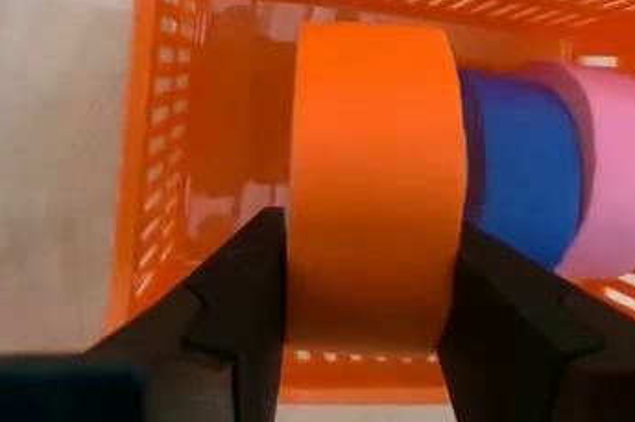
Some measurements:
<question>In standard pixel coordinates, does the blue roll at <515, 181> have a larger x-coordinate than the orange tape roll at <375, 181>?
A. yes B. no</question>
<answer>A</answer>
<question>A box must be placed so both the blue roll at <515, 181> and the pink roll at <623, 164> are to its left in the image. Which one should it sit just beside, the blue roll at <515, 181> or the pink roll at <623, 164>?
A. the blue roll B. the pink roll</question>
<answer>B</answer>
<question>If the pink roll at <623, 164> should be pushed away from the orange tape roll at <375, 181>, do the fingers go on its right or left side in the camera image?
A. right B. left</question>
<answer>B</answer>
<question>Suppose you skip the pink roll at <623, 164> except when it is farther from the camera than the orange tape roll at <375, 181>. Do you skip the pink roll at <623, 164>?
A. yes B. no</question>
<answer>B</answer>
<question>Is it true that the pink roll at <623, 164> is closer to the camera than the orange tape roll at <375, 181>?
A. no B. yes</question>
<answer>A</answer>
